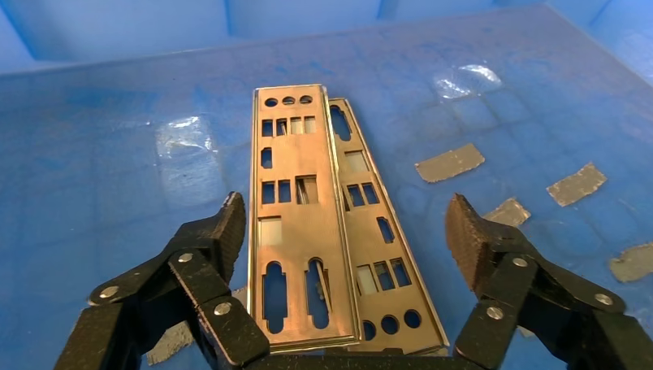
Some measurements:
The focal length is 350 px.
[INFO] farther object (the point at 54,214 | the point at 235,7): the point at 235,7
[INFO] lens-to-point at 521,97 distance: 10.4 inches
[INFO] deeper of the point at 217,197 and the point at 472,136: the point at 472,136
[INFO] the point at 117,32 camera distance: 9.2 inches
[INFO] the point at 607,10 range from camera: 12.5 inches
